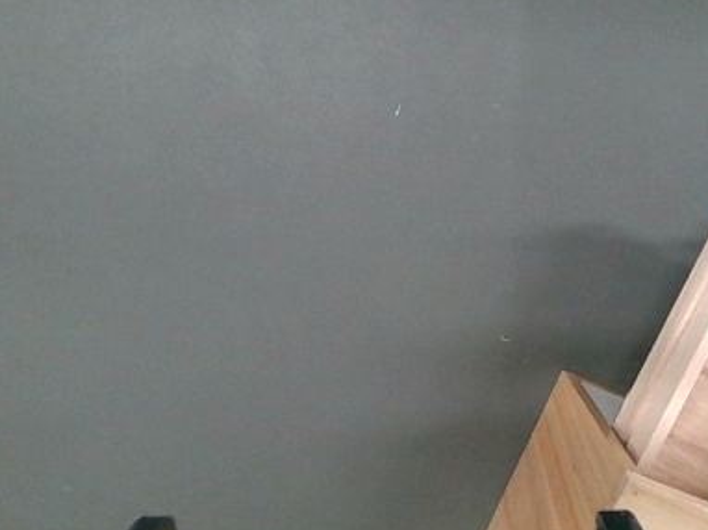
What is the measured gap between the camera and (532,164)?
1.862ft

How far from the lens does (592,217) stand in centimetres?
56.9

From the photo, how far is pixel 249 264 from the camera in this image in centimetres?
60.5

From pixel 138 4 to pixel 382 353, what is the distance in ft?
1.100

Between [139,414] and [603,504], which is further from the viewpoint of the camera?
[139,414]

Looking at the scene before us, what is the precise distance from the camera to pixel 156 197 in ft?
1.983

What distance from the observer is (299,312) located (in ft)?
1.992

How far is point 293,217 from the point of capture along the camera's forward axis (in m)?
0.595

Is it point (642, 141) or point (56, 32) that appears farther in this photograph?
point (56, 32)

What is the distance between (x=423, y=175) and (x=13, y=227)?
1.109 feet

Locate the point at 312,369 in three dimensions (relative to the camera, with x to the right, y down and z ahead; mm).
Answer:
(-34, 89, 614)

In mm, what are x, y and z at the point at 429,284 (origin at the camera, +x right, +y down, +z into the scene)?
(63, 16, 592)

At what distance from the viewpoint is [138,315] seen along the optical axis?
0.622 metres

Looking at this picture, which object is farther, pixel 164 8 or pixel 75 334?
pixel 75 334

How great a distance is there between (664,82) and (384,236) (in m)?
0.254

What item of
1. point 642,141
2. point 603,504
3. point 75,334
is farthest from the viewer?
point 75,334

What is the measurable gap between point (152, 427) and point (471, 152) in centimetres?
35.8

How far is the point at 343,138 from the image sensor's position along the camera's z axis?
1.904ft

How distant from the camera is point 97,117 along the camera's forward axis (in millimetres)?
599

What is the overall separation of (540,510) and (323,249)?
26.5 centimetres

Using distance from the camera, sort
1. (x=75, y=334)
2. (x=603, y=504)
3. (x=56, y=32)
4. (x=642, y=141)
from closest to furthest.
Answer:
(x=603, y=504) → (x=642, y=141) → (x=56, y=32) → (x=75, y=334)

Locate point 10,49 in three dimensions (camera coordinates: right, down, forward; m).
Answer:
(-0.267, -0.168, 0.598)

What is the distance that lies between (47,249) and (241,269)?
16.1cm
